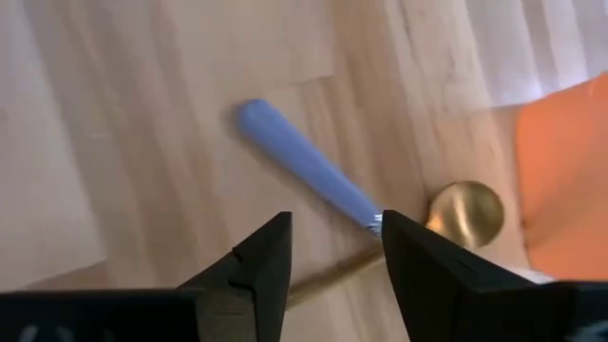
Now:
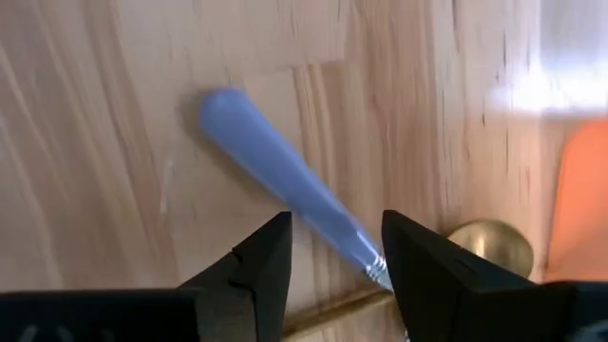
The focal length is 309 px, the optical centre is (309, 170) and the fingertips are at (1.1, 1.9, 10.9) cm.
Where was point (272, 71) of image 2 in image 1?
[284, 86]
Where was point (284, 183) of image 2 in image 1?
[301, 164]
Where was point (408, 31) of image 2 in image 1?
[376, 50]
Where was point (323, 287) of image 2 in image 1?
[339, 245]
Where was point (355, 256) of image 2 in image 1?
[361, 214]
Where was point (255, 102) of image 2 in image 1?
[275, 107]
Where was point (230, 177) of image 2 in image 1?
[262, 164]
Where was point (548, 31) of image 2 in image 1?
[481, 41]
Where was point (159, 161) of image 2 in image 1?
[210, 157]
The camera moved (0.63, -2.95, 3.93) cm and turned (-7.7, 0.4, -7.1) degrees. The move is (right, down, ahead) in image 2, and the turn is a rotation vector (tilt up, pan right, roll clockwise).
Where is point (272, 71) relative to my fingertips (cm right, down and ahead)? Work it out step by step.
In image 1: (284, 86)
Lens distortion: small
Corrected for the turn = (284, 86) rotated by (7.7, -0.4, 7.1) degrees = (294, 37)
Disparity in y = 37 - 71 = -34 px
Pixels from centre = 37 - 170 = -133 px
Depth = (focal length * move down - pixels from centre * move ahead) / disparity = (309 * (-2.95) - (-133) * 3.93) / (-34) = (-911.55 - (-522.69)) / (-34) = -388.86 / (-34) = 11.4 cm
Right of the camera = (x - centre x) * depth / focal length = (272 - 309) * 11.4 / 309 = -1.4 cm
Down from the camera = (y - centre y) * depth / focal length = (71 - 170) * 11.4 / 309 = -3.7 cm
From the fingertips = (right, down, depth) - fingertips = (-1.4, -3.7, 11.4) - (1.1, 1.9, 10.9) = (-2.5, -5.6, 0.5) cm
Between the fingers? no
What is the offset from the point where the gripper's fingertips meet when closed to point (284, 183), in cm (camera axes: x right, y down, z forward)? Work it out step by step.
In image 1: (301, 164)
Lens distortion: small
Corrected for the turn = (301, 164) rotated by (7.7, -0.4, 7.1) degrees = (302, 121)
Disparity in y = 121 - 183 = -62 px
Pixels from centre = 121 - 170 = -49 px
Depth = (focal length * move down - pixels from centre * move ahead) / disparity = (309 * (-2.95) - (-49) * 3.93) / (-62) = (-911.55 - (-192.57)) / (-62) = -718.98 / (-62) = 11.6 cm
Right of the camera = (x - centre x) * depth / focal length = (284 - 309) * 11.6 / 309 = -0.9 cm
Down from the camera = (y - centre y) * depth / focal length = (183 - 170) * 11.6 / 309 = 0.5 cm
From the fingertips = (right, down, depth) - fingertips = (-0.9, 0.5, 11.6) - (1.1, 1.9, 10.9) = (-2.0, -1.4, 0.7) cm
Between the fingers? maybe
